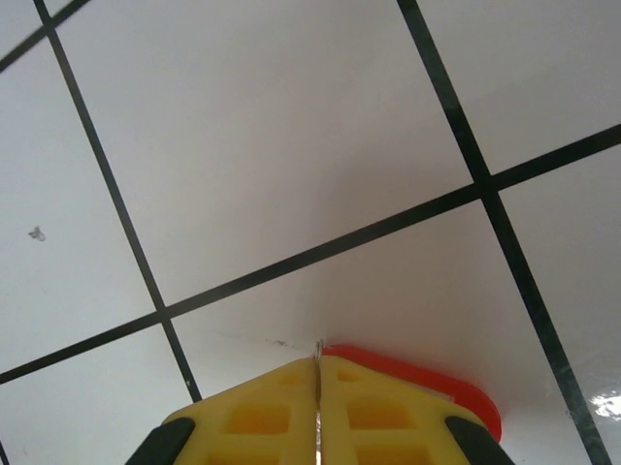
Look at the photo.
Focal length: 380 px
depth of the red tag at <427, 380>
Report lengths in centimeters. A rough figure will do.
Depth: 10 centimeters.
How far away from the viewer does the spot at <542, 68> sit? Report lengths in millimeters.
83 millimeters, roughly.
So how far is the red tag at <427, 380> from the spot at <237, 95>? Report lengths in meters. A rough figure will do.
About 0.09 meters.
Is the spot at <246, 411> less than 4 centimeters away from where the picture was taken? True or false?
false
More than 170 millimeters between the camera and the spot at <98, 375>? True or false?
false
